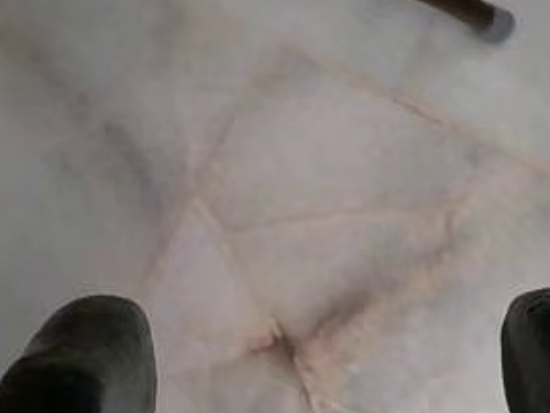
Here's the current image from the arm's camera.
In three-dimensional space, how far apart are point (128, 223) and point (191, 88)? I need it in cm. Roughly 12.6 centimeters in a straight line.
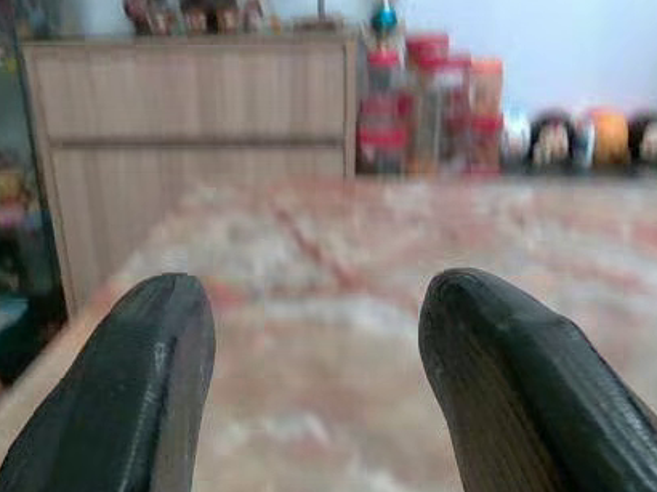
In three-dimensional space, how far apart are point (69, 194) and point (322, 449)? I need it in cm. Roughly 103.3 centimeters in a straight line.
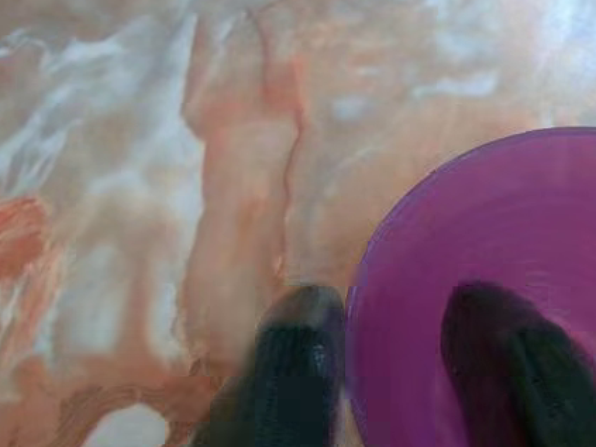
In three-dimensional space, how far apart are point (227, 325) and point (364, 57)? I need it in cm. Roughly 11.3 centimeters in a straight line.
